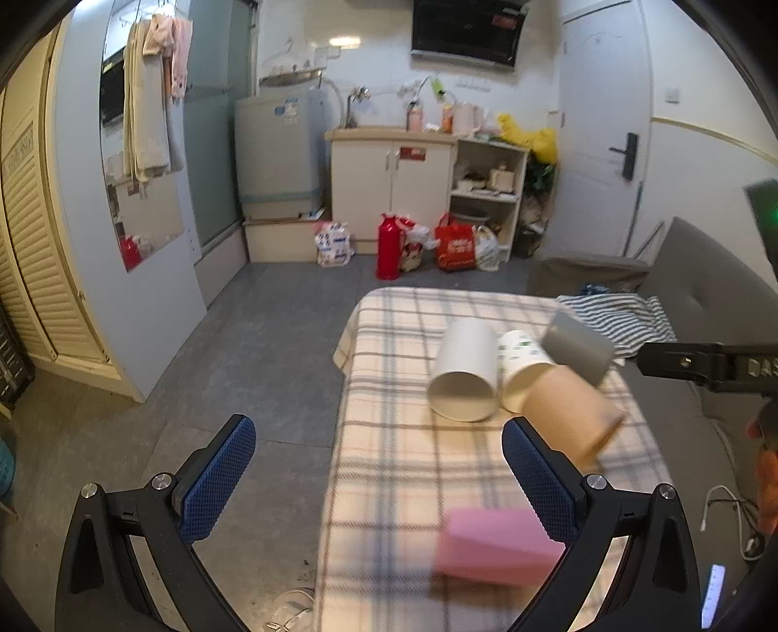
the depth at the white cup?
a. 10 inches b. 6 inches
a. 10 inches
